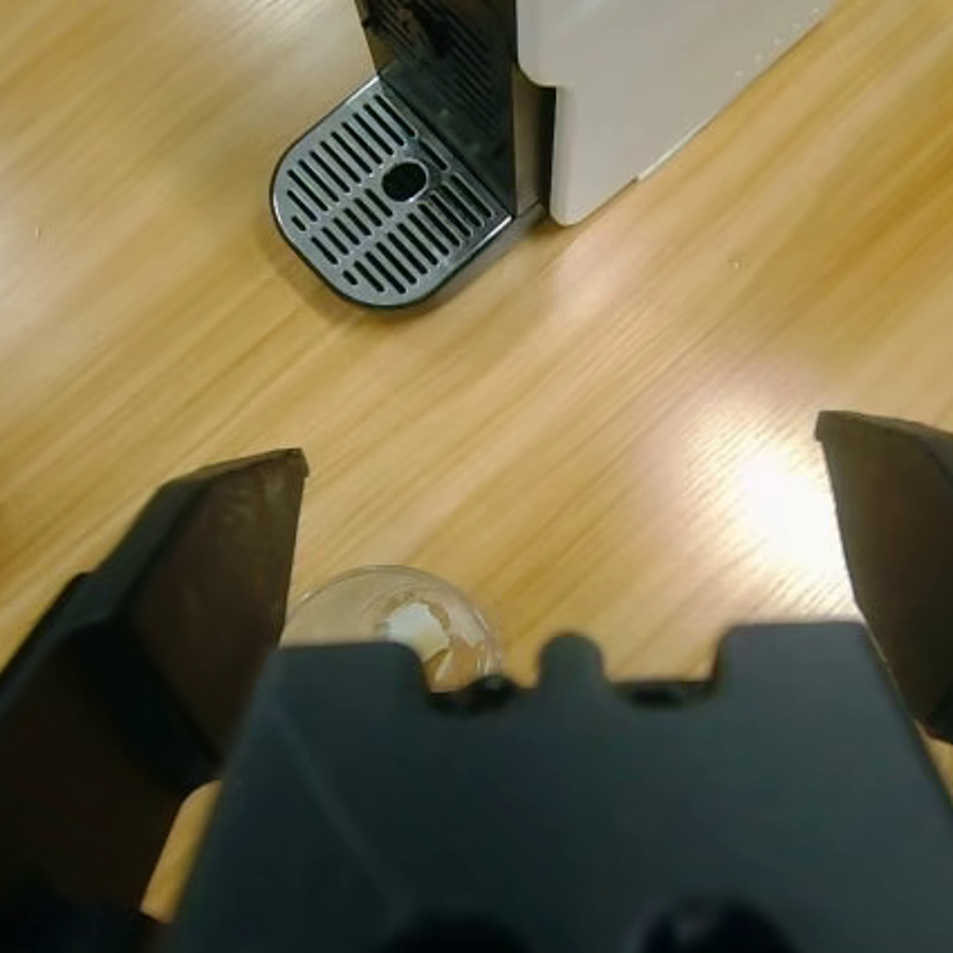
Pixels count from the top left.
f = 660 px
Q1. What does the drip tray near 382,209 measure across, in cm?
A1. around 8.3cm

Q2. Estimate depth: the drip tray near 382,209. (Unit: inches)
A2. around 10.7in

